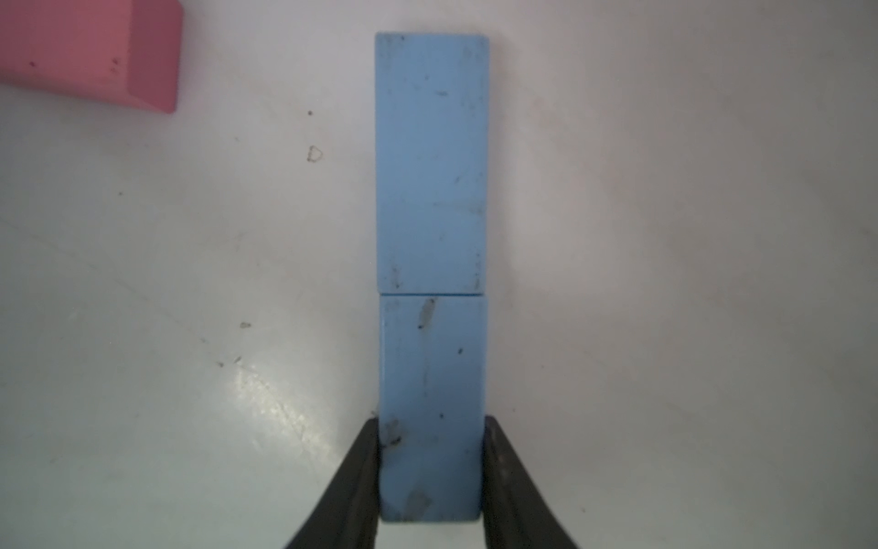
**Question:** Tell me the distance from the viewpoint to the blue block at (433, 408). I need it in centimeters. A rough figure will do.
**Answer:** 8

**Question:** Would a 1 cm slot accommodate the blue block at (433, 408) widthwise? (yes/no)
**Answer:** no

